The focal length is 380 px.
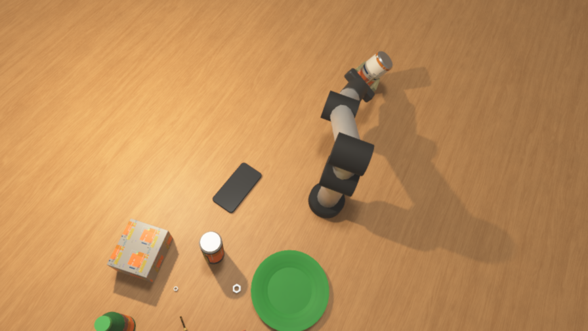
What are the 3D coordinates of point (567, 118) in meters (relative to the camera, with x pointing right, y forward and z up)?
(0.977, 1.349, 0.167)

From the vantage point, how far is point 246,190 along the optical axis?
1073 mm

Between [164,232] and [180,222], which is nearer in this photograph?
[164,232]

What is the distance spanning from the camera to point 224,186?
1.07 metres

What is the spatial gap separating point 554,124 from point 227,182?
1.15m

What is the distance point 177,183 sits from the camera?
3.499ft

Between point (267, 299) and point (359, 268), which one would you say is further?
point (359, 268)

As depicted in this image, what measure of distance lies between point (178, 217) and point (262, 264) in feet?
0.86

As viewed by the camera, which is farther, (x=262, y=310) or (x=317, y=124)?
(x=317, y=124)

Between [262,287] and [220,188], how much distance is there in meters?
0.29

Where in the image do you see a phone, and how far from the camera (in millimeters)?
(237, 187), 1074 millimeters

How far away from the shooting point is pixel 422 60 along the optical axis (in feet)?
4.54

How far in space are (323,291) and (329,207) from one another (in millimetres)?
223

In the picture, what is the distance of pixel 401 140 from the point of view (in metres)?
1.22

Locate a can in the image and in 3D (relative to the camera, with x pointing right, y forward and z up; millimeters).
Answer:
(212, 247), at (-188, 870, -188)

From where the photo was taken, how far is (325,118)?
99.9cm

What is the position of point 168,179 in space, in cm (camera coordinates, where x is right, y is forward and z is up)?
(-35.5, 106.8, -4.0)

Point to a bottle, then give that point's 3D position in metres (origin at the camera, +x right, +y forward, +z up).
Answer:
(115, 322), at (-0.370, 0.783, -0.325)

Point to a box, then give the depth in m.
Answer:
[141,250], 0.897 m

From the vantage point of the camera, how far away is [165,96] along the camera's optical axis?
46.63 inches

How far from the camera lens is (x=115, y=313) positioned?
2.638ft
